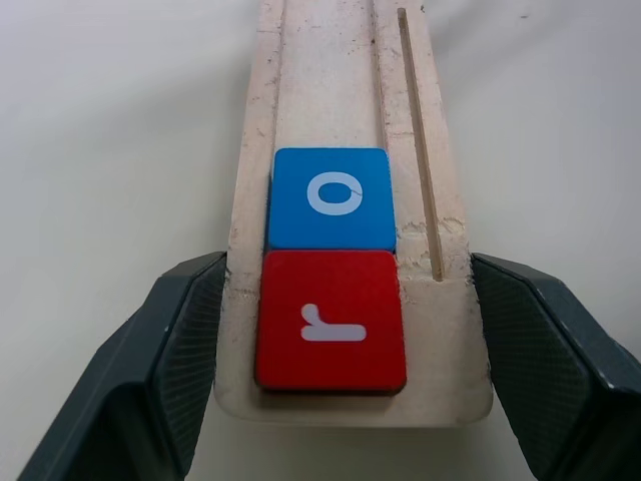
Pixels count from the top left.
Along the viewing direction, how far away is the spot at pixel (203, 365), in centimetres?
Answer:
roughly 7.9cm
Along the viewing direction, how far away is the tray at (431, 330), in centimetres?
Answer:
roughly 9.0cm
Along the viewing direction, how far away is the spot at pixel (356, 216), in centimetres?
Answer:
roughly 9.8cm
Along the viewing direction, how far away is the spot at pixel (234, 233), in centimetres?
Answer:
roughly 10.3cm
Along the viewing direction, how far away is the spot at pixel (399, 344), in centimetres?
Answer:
roughly 8.4cm
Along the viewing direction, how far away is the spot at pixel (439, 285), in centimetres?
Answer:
roughly 9.5cm
